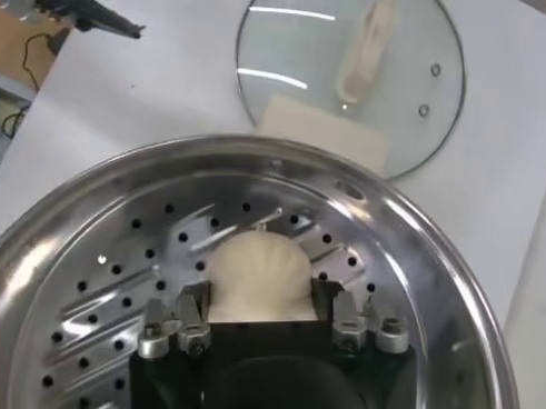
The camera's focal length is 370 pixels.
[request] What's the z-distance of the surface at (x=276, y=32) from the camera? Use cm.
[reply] 43.5 cm.
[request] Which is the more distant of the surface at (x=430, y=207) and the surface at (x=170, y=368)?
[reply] The surface at (x=430, y=207).
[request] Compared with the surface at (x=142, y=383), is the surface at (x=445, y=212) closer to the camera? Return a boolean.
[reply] False
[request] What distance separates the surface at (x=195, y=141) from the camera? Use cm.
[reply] 20.4 cm.
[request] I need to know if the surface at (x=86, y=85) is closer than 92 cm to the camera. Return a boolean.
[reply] True
